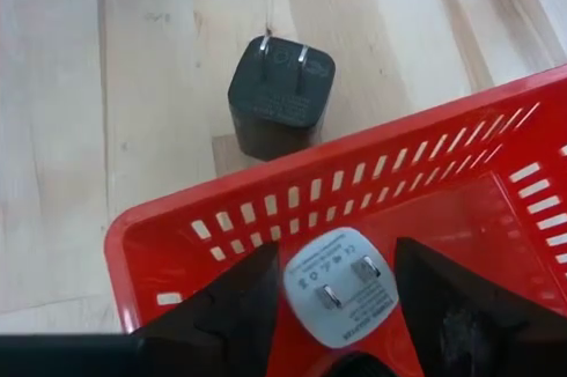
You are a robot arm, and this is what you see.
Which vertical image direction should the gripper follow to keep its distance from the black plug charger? down
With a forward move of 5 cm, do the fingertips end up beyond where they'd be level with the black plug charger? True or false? true
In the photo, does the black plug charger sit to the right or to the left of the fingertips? left
